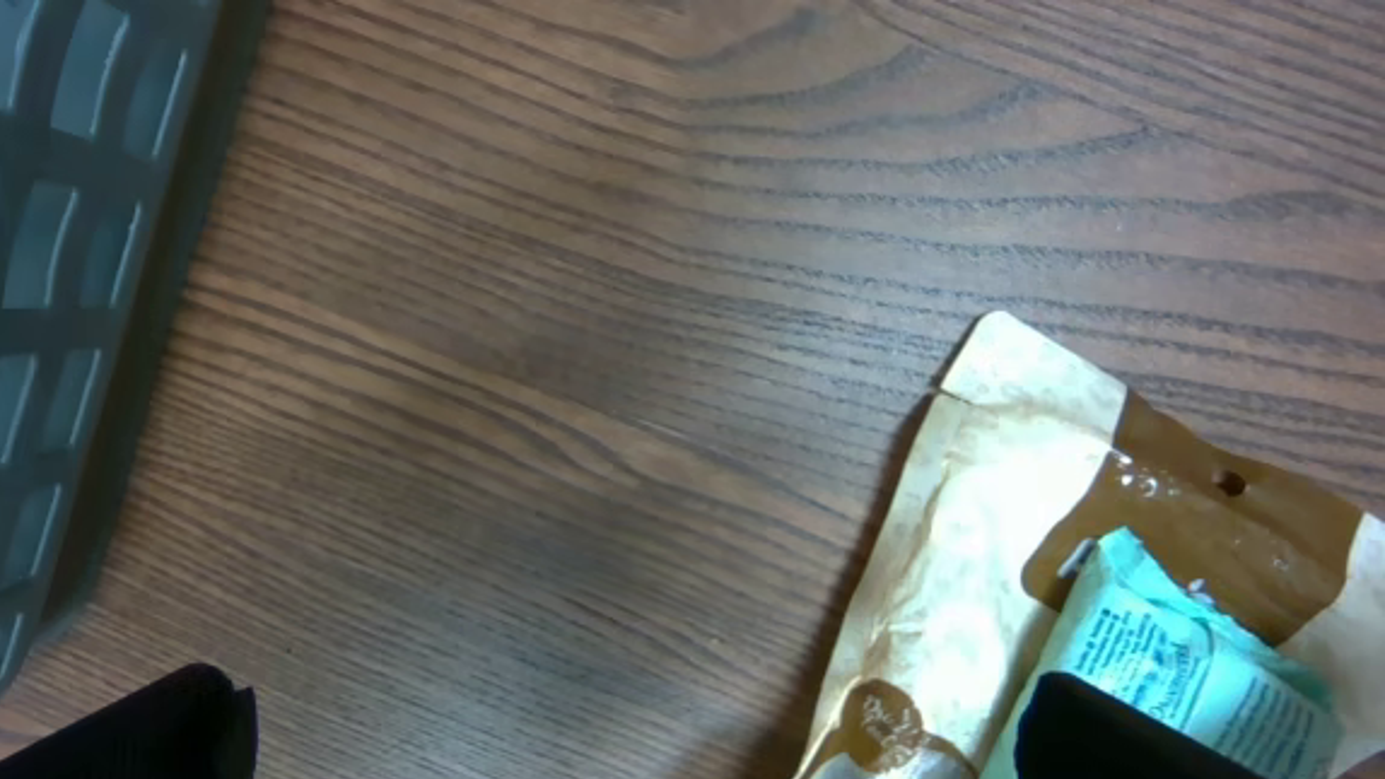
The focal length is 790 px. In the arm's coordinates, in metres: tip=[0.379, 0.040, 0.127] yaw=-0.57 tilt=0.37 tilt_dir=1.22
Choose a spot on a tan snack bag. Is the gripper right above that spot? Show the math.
Tan snack bag: pixel (1050, 461)
Spot straight below the gripper: (652, 505)
Error right in the picture: about 0.105 m
Error up in the picture: about 0.018 m
Picture right, in the arm's axes = (cos(yaw), sin(yaw)) = (cos(-0.57), sin(-0.57)) = (0.842, -0.540)
Picture up, in the arm's axes = (-sin(yaw), cos(yaw)) = (0.540, 0.842)
Move = error right * picture right + error up * picture up = 0.105 * (0.842, -0.540) + 0.018 * (0.540, 0.842) = (0.098, -0.042) m
New position = tip + move = (0.379, 0.040) + (0.098, -0.042) = (0.477, -0.002) m
Length of the move = sqrt(0.098^2 + (-0.042)^2) = 0.107 m
Lined up (within 0.02 m)? 0.107 >= 0.02, so no
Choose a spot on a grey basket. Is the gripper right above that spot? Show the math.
Grey basket: pixel (15, 97)
Spot straight below the gripper: (652, 505)
Error right in the picture: about -0.113 m
Error up in the picture: about 0.088 m
Picture right, in the arm's axes = (cos(yaw), sin(yaw)) = (cos(-0.57), sin(-0.57)) = (0.842, -0.540)
Picture up, in the arm's axes = (-sin(yaw), cos(yaw)) = (0.540, 0.842)
Move = error right * picture right + error up * picture up = -0.113 * (0.842, -0.540) + 0.088 * (0.540, 0.842) = (-0.048, 0.135) m
New position = tip + move = (0.379, 0.040) + (-0.048, 0.135) = (0.331, 0.175) m
Length of the move = sqrt((-0.048)^2 + 0.135^2) = 0.143 m
Lined up (within 0.02 m)? 0.143 >= 0.02, so no
